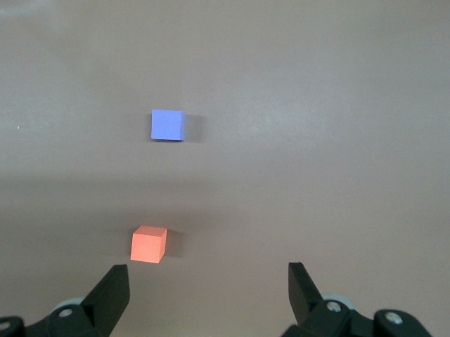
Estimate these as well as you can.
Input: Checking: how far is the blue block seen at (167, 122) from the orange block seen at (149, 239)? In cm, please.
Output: Approx. 25.0 cm
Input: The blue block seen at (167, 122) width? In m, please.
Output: Approx. 0.065 m
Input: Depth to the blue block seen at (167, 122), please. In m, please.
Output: Approx. 0.552 m
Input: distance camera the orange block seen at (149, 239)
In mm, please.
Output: Approx. 581 mm
